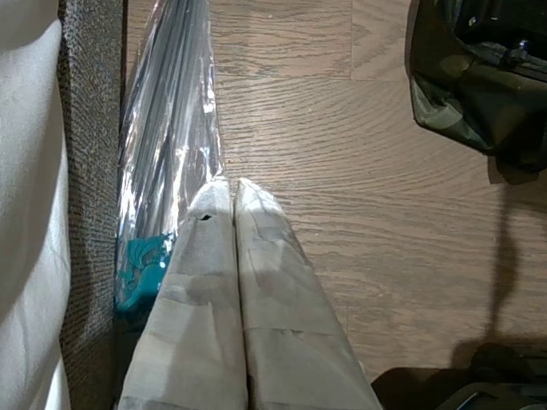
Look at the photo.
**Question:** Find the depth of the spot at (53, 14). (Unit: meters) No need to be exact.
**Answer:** 0.25 meters

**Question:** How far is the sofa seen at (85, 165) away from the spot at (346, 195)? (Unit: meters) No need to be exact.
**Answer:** 0.37 meters

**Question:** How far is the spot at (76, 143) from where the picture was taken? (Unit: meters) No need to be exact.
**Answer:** 0.29 meters

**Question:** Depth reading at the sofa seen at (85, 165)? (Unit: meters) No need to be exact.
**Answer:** 0.32 meters

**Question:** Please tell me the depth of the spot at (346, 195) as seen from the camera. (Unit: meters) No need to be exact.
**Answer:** 0.62 meters

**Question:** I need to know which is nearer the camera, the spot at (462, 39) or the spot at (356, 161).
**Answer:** the spot at (462, 39)

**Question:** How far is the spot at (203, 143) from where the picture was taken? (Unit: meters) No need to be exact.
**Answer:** 0.57 meters

